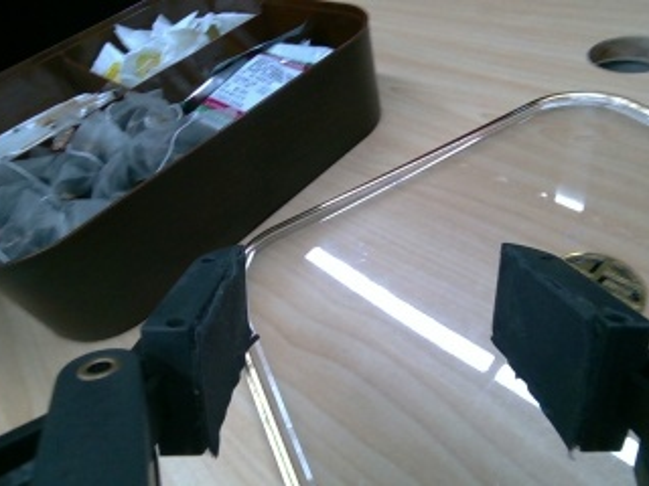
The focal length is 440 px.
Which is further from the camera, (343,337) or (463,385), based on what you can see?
(343,337)

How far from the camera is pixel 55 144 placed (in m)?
0.253

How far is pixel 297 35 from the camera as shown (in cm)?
30.1

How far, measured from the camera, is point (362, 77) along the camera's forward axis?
26.2 cm

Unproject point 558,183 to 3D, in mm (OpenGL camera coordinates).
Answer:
(121, 31, -224)

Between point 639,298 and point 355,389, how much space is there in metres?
0.105

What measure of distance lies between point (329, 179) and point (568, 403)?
210mm

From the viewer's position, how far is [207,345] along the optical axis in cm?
7.0

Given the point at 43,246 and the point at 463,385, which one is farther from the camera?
the point at 43,246

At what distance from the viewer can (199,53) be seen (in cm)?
31.7

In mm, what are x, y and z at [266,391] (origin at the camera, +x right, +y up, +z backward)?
(-24, -62, -185)

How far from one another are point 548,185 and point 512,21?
0.652 feet

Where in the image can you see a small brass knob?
(605, 276)

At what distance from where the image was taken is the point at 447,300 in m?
0.193

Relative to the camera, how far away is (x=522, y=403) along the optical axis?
0.158 metres

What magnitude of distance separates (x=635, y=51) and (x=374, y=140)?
0.191 m

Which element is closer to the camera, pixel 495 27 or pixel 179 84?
pixel 179 84

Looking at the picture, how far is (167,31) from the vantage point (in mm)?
339
